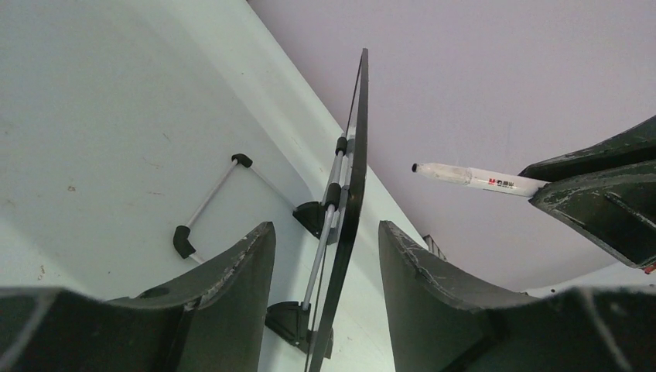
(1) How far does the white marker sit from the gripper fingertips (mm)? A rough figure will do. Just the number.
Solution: 83
